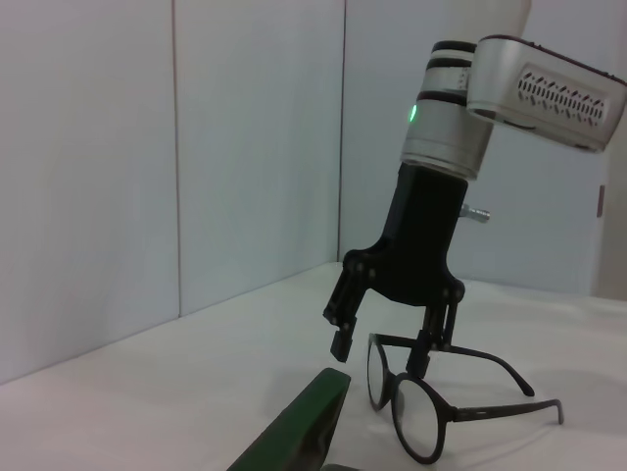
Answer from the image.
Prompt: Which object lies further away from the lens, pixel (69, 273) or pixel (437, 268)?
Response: pixel (69, 273)

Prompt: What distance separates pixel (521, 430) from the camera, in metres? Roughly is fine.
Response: 0.45 m

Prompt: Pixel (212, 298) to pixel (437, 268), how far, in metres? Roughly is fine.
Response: 0.40 m

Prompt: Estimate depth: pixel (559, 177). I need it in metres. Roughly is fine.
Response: 0.83 m

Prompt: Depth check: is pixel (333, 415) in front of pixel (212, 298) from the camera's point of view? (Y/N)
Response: Y

